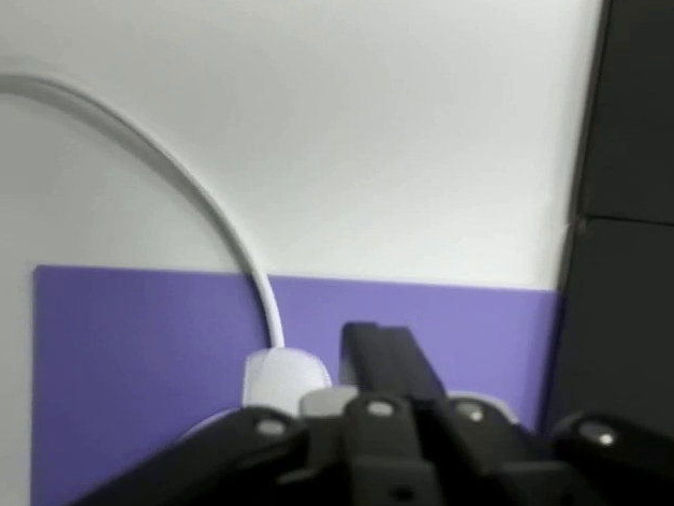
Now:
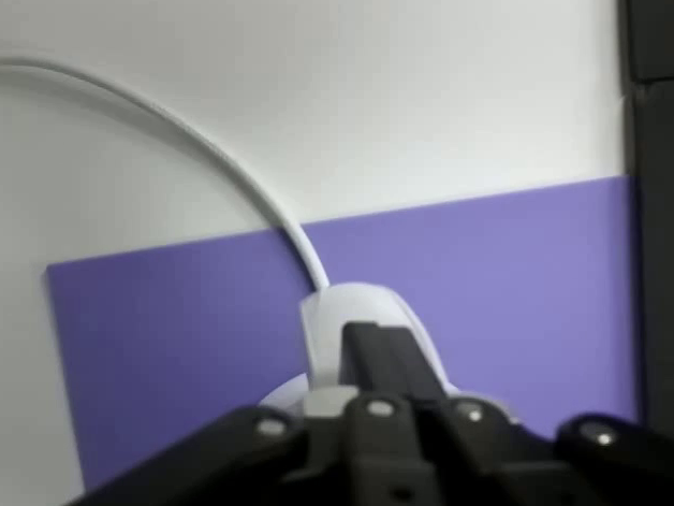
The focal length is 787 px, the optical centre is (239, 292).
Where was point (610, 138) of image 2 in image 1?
[549, 257]
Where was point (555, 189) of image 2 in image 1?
[493, 291]
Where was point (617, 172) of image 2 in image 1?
[550, 288]
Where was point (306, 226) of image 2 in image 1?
[272, 278]
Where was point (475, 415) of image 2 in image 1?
on the gripper
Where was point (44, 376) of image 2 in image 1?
[13, 361]
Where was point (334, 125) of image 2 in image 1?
[312, 195]
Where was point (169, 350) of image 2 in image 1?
[127, 361]
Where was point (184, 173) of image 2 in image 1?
[172, 210]
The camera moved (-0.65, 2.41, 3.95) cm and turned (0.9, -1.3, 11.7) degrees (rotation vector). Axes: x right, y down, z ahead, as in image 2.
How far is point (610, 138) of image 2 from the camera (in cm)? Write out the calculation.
Same point in image 1: (549, 257)
Lens distortion: small
Corrected for the turn = (549, 257) rotated by (-0.9, 1.3, -11.7) degrees = (557, 205)
Parallax in y = 205 - 138 = 67 px
Pixels from centre = 205 - 292 = -87 px
Depth = (focal length × move down - pixels from centre × move ahead) / parallax = (787 × 2.41 - (-87) × 3.95) / 67 = (1896.67 - (-343.65)) / 67 = 2240.32 / 67 = 33.4 cm
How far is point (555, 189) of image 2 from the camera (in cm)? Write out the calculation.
Same point in image 1: (493, 291)
Lens distortion: small
Corrected for the turn = (493, 291) rotated by (-0.9, 1.3, -11.7) degrees = (508, 250)
Parallax in y = 250 - 189 = 61 px
Pixels from centre = 250 - 292 = -42 px
Depth = (focal length × move down - pixels from centre × move ahead) / parallax = (787 × 2.41 - (-42) × 3.95) / 61 = (1896.67 - (-165.9)) / 61 = 2062.57 / 61 = 33.8 cm
